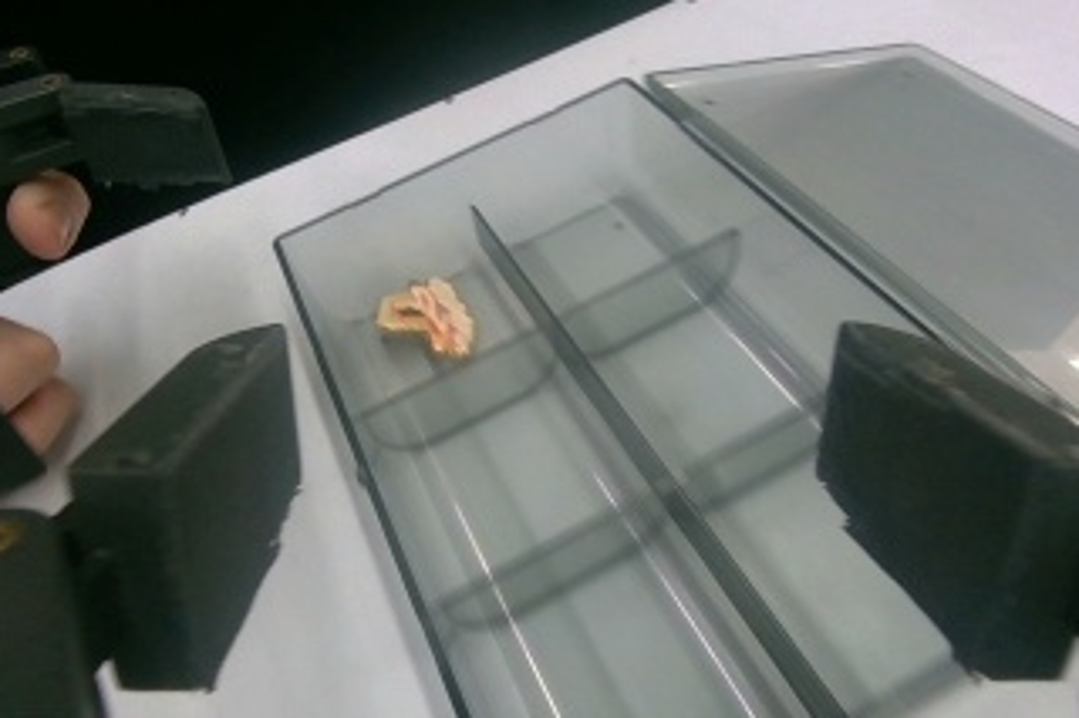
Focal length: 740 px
Question: How much is the width of the small gold-edged enamel pin at (423, 311)?
(A) 5.8 cm
(B) 2.9 cm
Answer: B

Question: the depth at the small gold-edged enamel pin at (423, 311)?
(A) 23.7 cm
(B) 2.4 cm
(C) 11.0 cm
(D) 5.1 cm
Answer: A

